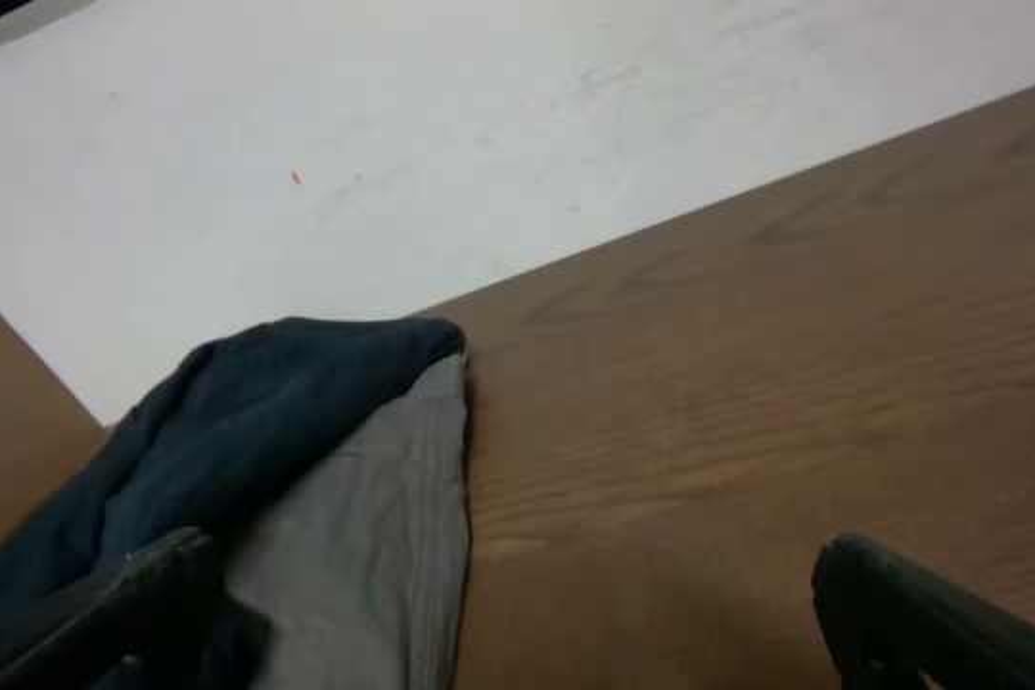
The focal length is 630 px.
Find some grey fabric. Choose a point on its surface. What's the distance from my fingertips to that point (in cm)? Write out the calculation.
Where the fingertips would meet: pixel (518, 566), depth ~ 9.5 cm
Grey fabric: pixel (351, 562), depth ~ 29.6 cm
Forward = object depth - fingertip depth = 29.6 - 9.5 = 20.1 cm
Right of the fingertips ~ -8.2 cm
Down from the fingertips ~ 7.0 cm
Straight-line distance = sqrt(forward**2 + right**2 + down**2) = sqrt(20.1**2 + (-8.2)**2 + 7.0**2) = 22.8 cm
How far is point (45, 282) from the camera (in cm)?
61.4
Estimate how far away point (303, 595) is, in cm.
28.0
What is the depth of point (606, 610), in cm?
27.9
